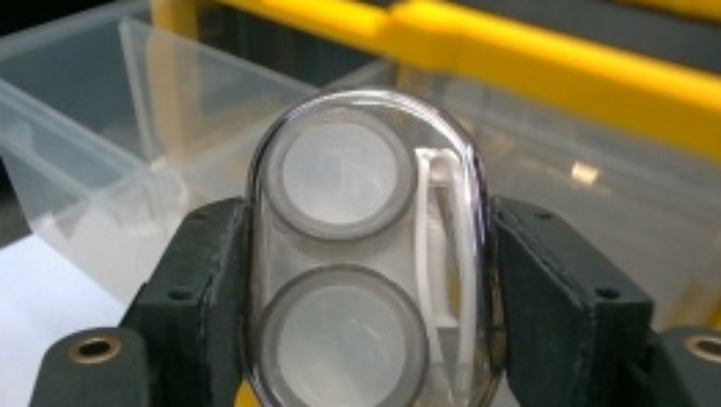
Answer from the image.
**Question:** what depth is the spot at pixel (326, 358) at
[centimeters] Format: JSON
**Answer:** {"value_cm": 9.5}

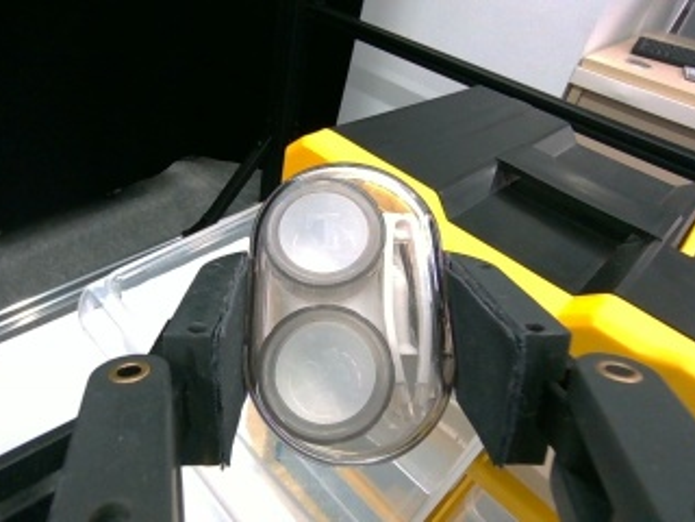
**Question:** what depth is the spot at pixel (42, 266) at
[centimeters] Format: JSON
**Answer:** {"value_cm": 134.3}

